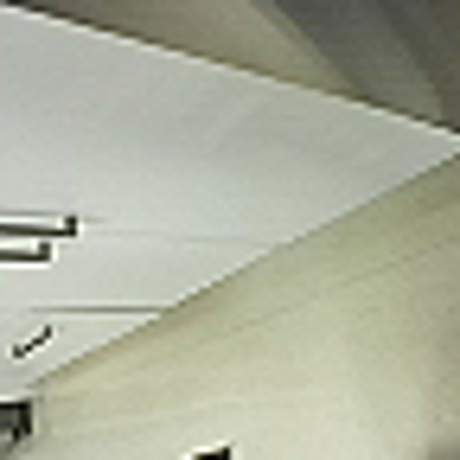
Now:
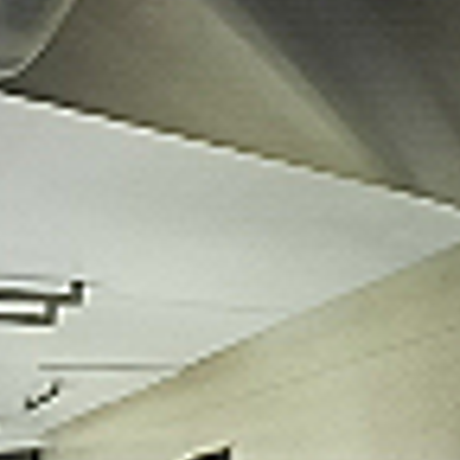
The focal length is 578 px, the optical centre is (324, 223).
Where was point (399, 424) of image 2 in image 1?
[384, 342]
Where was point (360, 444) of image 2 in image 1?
[349, 363]
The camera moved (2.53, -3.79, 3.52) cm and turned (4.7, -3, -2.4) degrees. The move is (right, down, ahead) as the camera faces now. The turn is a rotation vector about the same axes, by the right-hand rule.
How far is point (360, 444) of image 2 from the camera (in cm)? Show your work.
Same point in image 1: (349, 363)
Lens distortion: small
With the camera's turn undone = (349, 363) rotated by (-4.7, 3, 2.4) degrees = (373, 417)
Disparity in y = 417 - 444 = -27 px
Pixels from centre = 417 - 223 = 194 px
Depth = (focal length * move down - pixels from centre * move ahead) / disparity = (578 * (-3.79) - 194 * 3.52) / (-27) = (-2190.62 - 682.88) / (-27) = -2873.5 / (-27) = 106.4 cm
